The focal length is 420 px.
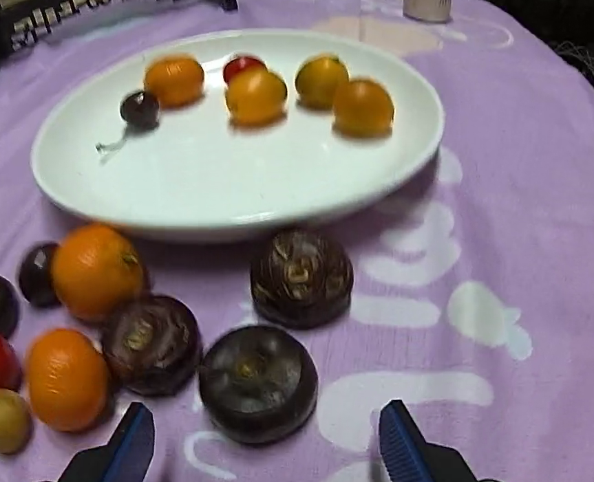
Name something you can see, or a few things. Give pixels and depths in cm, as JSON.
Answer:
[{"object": "dark purple cherry", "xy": [140, 109], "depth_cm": 26.1}, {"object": "small red fruit", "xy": [243, 66], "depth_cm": 29.0}, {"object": "white plate", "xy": [207, 183], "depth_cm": 23.1}]

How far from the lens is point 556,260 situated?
19.0 cm

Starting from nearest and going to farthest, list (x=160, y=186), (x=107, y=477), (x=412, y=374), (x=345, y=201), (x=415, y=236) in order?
(x=107, y=477) < (x=412, y=374) < (x=345, y=201) < (x=415, y=236) < (x=160, y=186)

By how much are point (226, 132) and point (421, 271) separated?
155 mm

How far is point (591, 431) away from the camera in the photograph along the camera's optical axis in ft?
0.411

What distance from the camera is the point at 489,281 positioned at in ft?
0.590

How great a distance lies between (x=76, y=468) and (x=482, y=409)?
135 mm

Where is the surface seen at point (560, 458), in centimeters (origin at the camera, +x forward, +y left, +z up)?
(12.0, -10.1, -7.6)

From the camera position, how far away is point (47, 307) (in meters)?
0.175

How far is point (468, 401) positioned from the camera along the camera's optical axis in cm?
14.0

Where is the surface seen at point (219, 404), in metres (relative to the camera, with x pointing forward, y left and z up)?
(0.128, 0.025, -0.053)

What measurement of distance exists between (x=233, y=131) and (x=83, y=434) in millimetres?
201

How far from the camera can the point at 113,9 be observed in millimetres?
545

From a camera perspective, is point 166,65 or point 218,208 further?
point 166,65

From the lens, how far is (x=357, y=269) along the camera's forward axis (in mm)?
191

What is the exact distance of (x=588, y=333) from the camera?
15.8cm

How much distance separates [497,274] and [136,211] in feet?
0.606

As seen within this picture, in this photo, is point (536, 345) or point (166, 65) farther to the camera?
point (166, 65)
